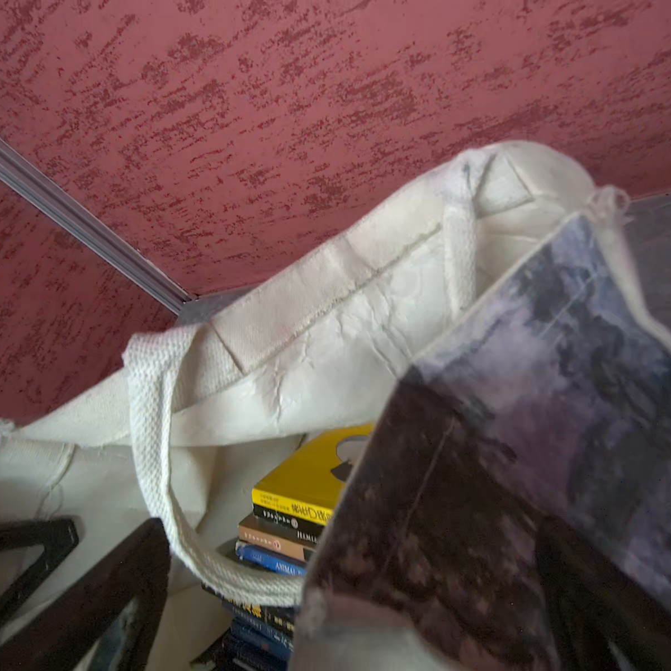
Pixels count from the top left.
(1) need to line the fingers up with the canvas bag near column 294, row 364, which way, left or right?
Solution: left
(2) How much more forward travel do the fingers need to be level with the canvas bag near column 294, row 364? Measure in cm.
Solution: 8.7
